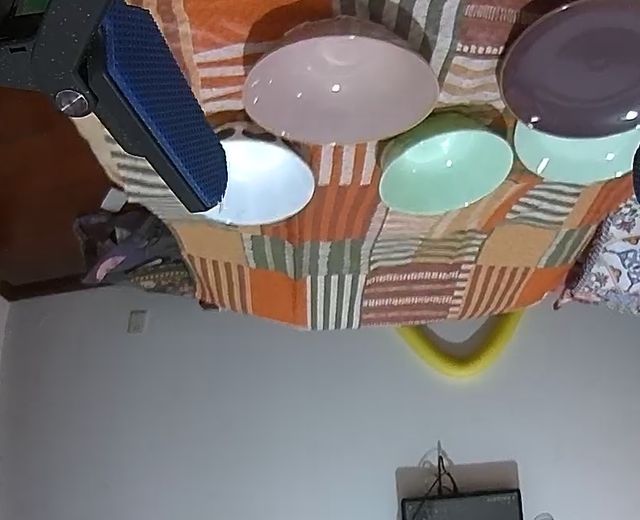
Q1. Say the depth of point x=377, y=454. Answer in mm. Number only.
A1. 1526

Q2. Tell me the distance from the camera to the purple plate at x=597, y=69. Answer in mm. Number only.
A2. 390

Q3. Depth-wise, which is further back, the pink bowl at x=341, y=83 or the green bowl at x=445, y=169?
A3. green bowl

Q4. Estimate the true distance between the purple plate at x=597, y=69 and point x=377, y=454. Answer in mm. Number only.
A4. 1416

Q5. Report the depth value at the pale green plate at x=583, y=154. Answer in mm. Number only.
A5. 520

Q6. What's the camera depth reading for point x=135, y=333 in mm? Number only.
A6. 1903

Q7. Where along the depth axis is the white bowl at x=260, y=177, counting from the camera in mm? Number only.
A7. 550

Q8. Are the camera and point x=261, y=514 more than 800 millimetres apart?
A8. yes

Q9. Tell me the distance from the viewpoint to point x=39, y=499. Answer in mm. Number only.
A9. 1660

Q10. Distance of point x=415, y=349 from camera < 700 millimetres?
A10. no

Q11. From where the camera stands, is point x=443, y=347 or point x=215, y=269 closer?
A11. point x=215, y=269

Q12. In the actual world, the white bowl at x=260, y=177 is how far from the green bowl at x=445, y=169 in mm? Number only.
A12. 209

